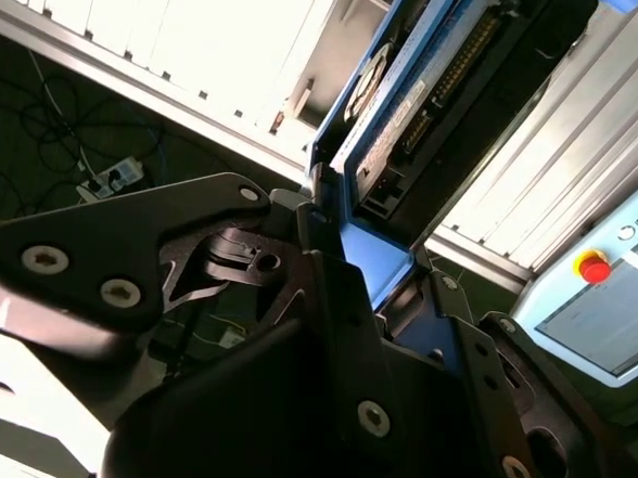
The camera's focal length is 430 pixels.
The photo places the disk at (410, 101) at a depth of 0.13 m.
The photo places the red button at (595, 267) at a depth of 0.47 m.
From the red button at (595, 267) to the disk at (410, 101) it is 0.44 m.
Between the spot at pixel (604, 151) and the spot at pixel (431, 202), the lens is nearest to the spot at pixel (431, 202).
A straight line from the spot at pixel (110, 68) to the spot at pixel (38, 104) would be 1.09 m long.
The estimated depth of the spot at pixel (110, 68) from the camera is 0.43 m.
